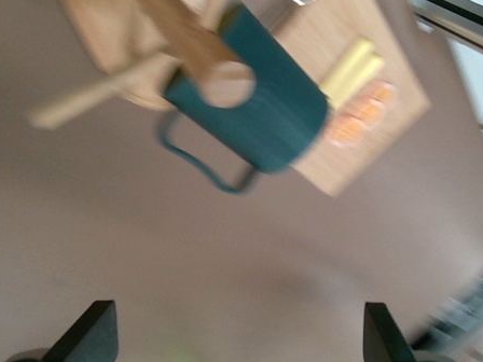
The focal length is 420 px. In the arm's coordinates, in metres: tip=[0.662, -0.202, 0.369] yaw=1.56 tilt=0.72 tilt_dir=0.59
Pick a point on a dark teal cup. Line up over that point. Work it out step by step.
Dark teal cup: at (274, 126)
Spot straight below the gripper: (94, 33)
Gap right in the picture ~ 0.076 m
Gap up in the picture ~ 0.004 m
Picture right, in the arm's axes = (cos(yaw), sin(yaw)) = (cos(1.56), sin(1.56)) = (0.011, 1.000)
Picture up, in the arm's axes = (-sin(yaw), cos(yaw)) = (-1.000, 0.011)
Move = gap right * picture right + gap up * picture up = 0.076 * (0.011, 1.000) + 0.004 * (-1.000, 0.011) = (-0.003, 0.076) m
Target = tip + move = (0.662, -0.202) + (-0.003, 0.076) = (0.659, -0.126) m
Distance to move = sqrt((-0.003)**2 + 0.076**2) = 0.076 m
Lined up before the move (within 0.02 m)? 0.076 >= 0.02, so no
